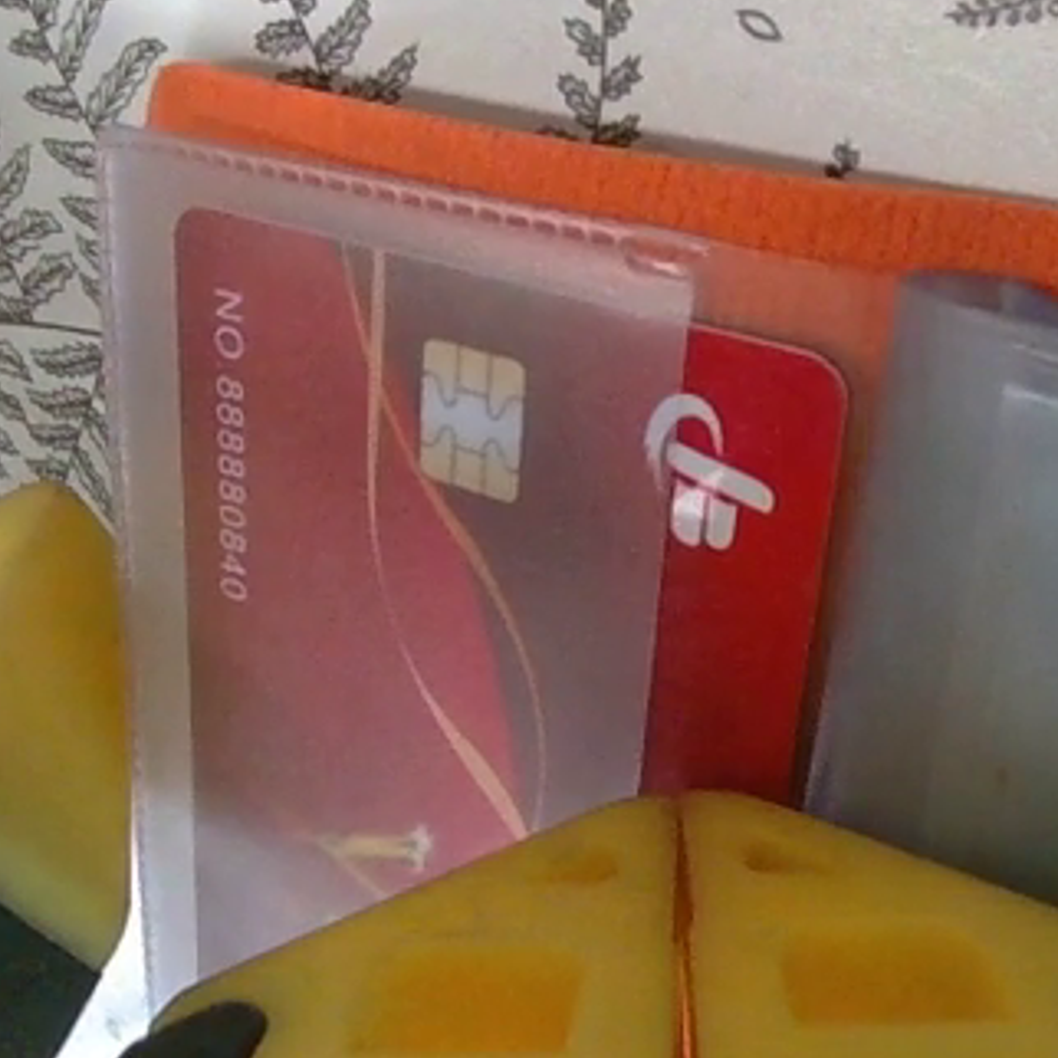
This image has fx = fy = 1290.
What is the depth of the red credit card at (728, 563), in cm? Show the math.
Real size ≈ 1.1 cm
Opposite edges: (668, 557), (824, 575)
Size in pixels = √((824 − 668)² + (575 − 557)²) = 157 px
Distance = focal length × real size ÷ size in pixels = 1290 × 1.1 ÷ 157 = 9.0 cm
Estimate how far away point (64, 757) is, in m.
0.110
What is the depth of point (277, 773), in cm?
10.8
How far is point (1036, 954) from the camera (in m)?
0.067
